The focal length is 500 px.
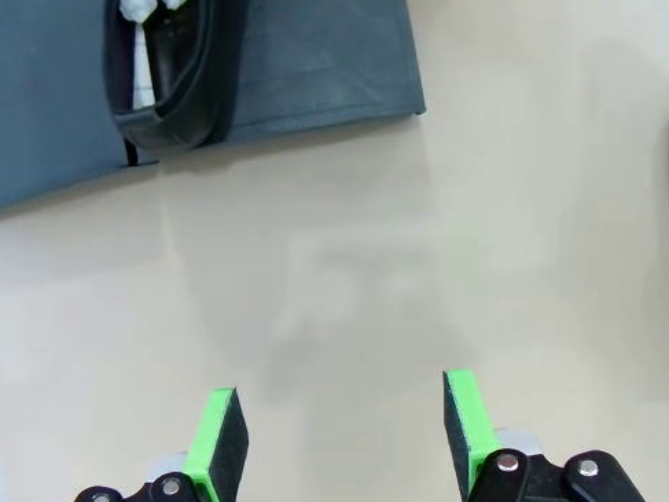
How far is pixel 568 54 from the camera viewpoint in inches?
15.63

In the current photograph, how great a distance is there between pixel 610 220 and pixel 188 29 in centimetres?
36.4

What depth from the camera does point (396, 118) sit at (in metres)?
0.401

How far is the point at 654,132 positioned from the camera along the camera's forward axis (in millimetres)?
387

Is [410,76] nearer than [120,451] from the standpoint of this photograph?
Yes

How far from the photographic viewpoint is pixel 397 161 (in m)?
0.398

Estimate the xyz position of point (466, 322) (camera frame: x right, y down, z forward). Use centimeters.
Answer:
(10.5, 5.6, 38.4)

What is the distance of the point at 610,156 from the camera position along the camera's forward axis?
388 millimetres

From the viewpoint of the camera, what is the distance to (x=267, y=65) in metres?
0.337

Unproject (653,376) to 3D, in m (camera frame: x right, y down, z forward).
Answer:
(0.282, 0.109, 0.370)

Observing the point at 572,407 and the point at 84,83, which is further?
the point at 572,407

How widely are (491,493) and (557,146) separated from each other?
0.369 meters

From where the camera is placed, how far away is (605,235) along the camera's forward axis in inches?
15.07

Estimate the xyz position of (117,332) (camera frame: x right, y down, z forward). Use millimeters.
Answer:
(-188, 69, 400)

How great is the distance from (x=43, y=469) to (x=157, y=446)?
0.447 feet

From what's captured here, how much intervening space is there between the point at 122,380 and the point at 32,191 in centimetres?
17.7

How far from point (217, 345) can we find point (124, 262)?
0.110 metres

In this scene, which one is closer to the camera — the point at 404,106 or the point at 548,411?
the point at 404,106

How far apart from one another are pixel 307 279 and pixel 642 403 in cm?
31.5

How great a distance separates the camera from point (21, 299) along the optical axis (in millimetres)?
408

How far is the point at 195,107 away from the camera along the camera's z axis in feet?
0.914
